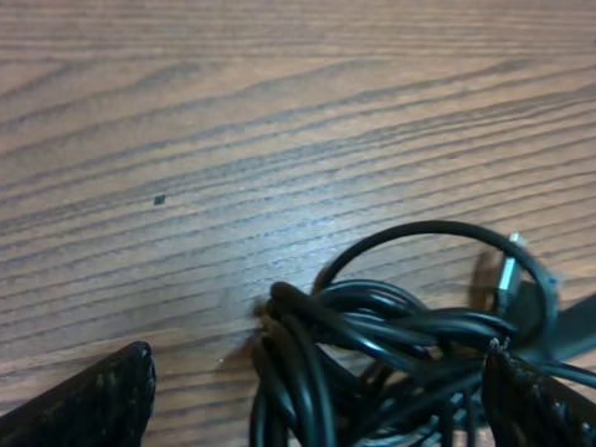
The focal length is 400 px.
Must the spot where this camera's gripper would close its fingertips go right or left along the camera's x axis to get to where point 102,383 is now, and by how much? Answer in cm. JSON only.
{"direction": "left", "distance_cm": 4.1}

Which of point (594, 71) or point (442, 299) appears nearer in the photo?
point (442, 299)

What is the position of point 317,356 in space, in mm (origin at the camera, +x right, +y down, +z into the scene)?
(5, 34, 103)

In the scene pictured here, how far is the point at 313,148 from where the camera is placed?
0.188 meters

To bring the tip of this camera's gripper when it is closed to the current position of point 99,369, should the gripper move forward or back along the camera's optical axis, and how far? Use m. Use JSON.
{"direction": "back", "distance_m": 0.017}

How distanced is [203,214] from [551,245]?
170 millimetres

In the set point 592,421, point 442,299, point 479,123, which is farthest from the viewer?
point 479,123

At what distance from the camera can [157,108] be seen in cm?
18.1

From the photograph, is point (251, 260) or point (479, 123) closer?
point (251, 260)

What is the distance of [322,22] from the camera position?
8.25 inches

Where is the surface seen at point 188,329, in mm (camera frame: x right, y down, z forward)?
(-42, 41, 158)

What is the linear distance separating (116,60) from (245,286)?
116mm

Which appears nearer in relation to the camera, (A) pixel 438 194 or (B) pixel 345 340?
(B) pixel 345 340

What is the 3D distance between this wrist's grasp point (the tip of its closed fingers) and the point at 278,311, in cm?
3.8

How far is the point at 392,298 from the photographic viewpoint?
148 mm

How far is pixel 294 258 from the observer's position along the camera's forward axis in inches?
6.78

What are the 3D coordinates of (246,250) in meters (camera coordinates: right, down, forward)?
(-0.021, 0.011, 0.170)

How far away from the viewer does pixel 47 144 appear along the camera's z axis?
169mm

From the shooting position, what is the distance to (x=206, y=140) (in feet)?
0.592

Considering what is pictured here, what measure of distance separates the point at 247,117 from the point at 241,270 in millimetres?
71

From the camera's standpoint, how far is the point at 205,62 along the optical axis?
0.628 feet

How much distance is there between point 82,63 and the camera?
0.181m

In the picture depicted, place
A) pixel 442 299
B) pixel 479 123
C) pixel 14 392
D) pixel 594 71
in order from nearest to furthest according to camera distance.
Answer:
1. pixel 14 392
2. pixel 442 299
3. pixel 479 123
4. pixel 594 71

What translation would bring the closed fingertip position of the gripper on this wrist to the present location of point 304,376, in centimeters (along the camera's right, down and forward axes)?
(-0.4, 0.3, 0.3)

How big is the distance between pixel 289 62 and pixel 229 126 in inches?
1.84

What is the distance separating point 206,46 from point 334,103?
2.60 inches

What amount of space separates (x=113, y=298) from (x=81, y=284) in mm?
13
